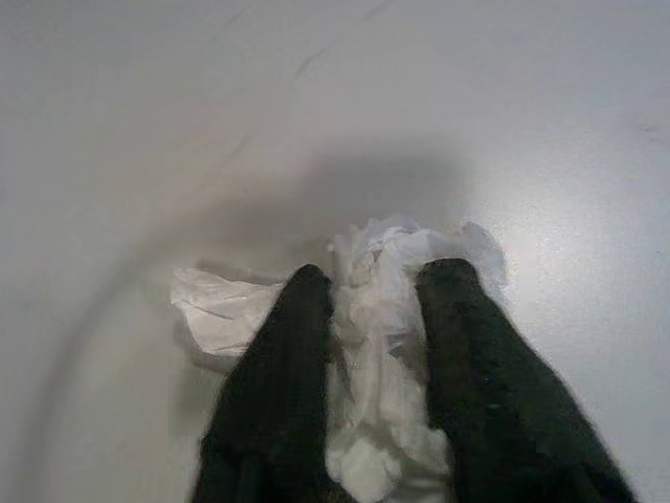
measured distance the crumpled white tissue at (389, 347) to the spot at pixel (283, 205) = 0.058 m.
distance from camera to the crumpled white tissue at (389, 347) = 0.081 m.
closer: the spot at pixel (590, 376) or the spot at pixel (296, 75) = The spot at pixel (590, 376).
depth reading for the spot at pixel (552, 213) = 0.109 m.
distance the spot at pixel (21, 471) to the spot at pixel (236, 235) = 0.079 m.
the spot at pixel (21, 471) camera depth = 0.106 m.
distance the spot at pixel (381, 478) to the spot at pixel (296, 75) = 0.126 m.
